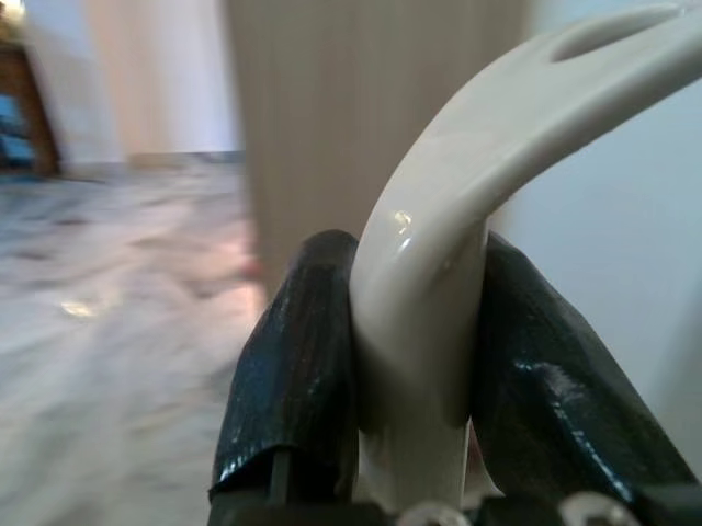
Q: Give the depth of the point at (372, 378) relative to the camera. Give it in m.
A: 0.067m.
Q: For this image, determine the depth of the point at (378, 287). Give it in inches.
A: 2.4in.
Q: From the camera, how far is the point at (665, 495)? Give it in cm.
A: 7.7cm.
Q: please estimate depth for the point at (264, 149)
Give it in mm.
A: 765mm.
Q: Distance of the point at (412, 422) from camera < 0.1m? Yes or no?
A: Yes.
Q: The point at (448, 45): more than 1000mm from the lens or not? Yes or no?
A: No.
